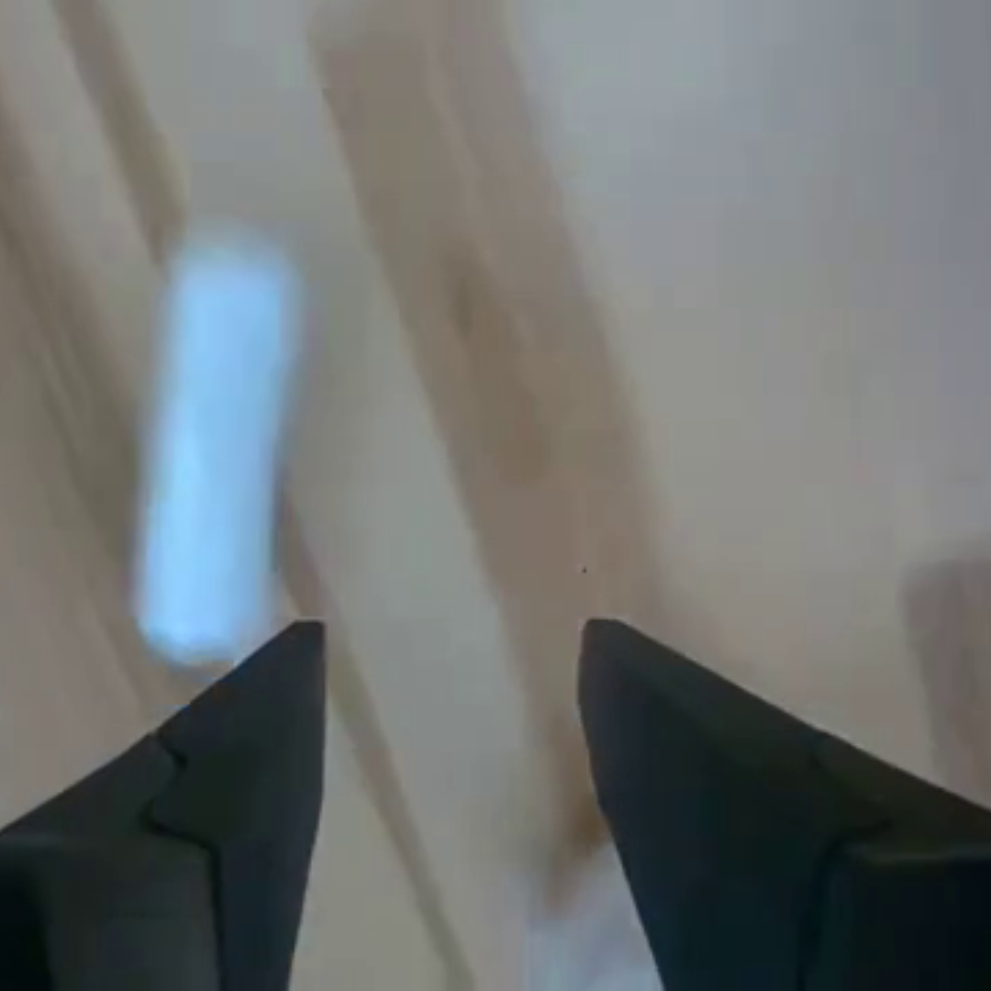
how far till the fingertips are even with the small white packet at pixel column 216, row 447
Answer: Looking down the gripper's axis, the fingertips are behind the small white packet at pixel column 216, row 447 by 0.073 m.
My fingers vs the small white packet at pixel column 216, row 447: how far apart, left to right?
Answer: The side offset from the fingertips to the small white packet at pixel column 216, row 447 works out to 0.041 m to the left.
